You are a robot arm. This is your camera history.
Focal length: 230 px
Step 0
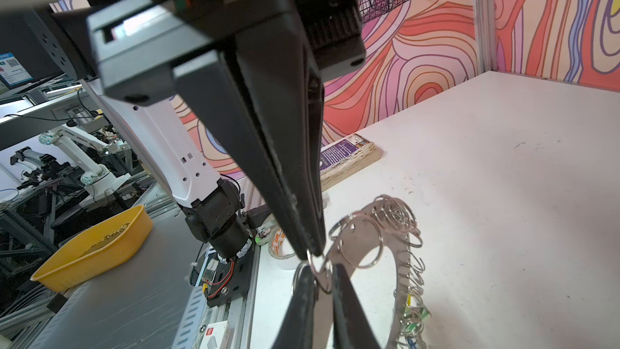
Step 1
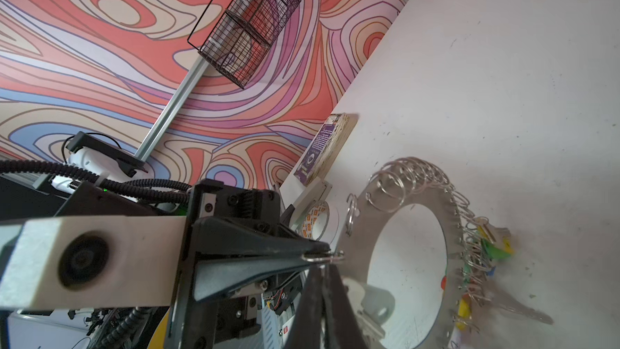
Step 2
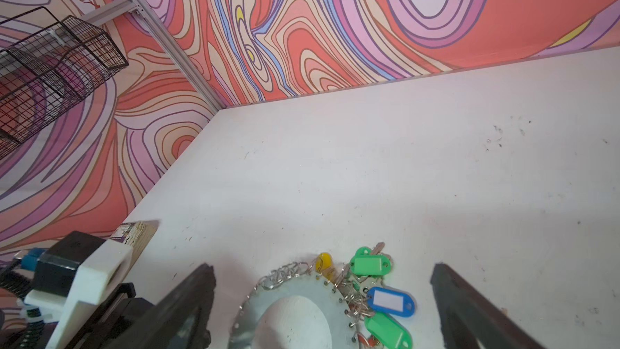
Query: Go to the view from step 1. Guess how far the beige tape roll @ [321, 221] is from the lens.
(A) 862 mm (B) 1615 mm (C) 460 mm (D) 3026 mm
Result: (C) 460 mm
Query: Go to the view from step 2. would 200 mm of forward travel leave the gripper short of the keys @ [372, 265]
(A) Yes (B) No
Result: (B) No
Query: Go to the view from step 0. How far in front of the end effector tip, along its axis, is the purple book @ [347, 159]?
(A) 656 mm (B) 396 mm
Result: (B) 396 mm
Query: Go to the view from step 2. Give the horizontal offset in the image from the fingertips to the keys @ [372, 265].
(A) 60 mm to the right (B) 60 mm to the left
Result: (A) 60 mm to the right
